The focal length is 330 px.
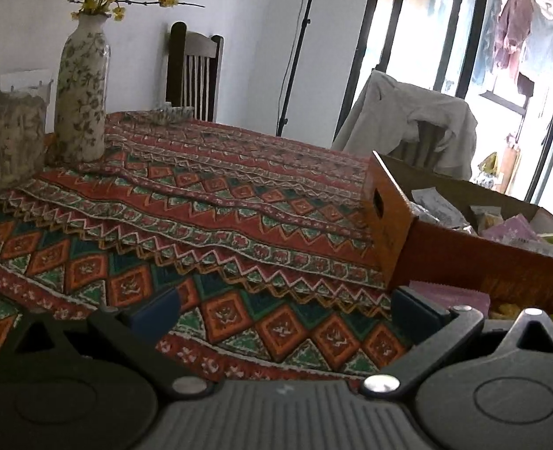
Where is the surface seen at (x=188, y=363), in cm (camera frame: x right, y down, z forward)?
(-4.8, 7.5, 16.4)

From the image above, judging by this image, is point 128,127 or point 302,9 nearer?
point 128,127

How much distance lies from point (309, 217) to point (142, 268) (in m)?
0.201

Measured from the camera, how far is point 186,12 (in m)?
0.772

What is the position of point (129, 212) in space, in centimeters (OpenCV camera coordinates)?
(-13.9, -1.1, 29.1)

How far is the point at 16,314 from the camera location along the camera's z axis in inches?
5.99

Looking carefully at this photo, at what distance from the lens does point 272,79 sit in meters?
1.800

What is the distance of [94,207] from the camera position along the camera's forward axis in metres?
0.284

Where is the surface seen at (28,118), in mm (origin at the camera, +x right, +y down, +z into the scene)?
(-271, -110, 270)

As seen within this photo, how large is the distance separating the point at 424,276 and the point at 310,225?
138 mm

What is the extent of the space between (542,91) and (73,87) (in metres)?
4.204

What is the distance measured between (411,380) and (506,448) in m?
0.028

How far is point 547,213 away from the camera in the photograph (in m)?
0.406

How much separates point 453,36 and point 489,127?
2.076 metres

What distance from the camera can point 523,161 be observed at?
10.303 ft

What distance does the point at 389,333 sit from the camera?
221 millimetres

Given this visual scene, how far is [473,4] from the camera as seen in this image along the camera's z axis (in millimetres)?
1554

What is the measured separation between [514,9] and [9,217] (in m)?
3.388

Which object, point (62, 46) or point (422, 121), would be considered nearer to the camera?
point (62, 46)

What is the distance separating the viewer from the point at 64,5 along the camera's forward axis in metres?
0.342

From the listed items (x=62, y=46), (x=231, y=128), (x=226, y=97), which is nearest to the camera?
(x=62, y=46)

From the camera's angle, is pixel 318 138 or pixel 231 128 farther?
pixel 318 138

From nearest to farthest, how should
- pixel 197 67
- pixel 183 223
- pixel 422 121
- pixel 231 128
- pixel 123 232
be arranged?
pixel 123 232, pixel 183 223, pixel 231 128, pixel 197 67, pixel 422 121
